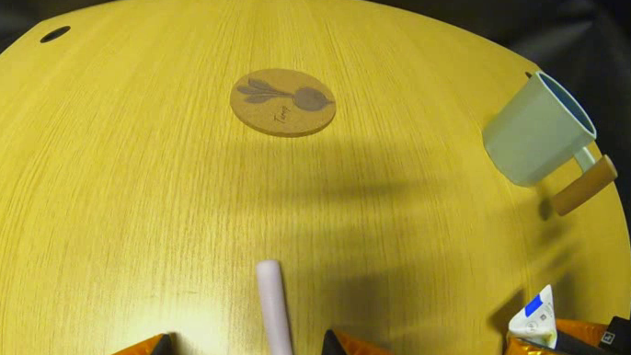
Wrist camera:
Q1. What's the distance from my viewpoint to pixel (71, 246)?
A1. about 0.128 meters

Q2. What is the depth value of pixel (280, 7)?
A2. about 0.348 meters

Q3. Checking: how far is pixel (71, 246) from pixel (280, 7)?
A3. about 0.401 meters

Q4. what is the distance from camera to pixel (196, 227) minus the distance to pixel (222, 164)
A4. about -0.028 meters

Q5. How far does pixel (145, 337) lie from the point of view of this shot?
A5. about 0.114 meters

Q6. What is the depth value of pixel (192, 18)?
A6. about 0.298 meters

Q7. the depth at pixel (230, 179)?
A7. about 0.179 meters

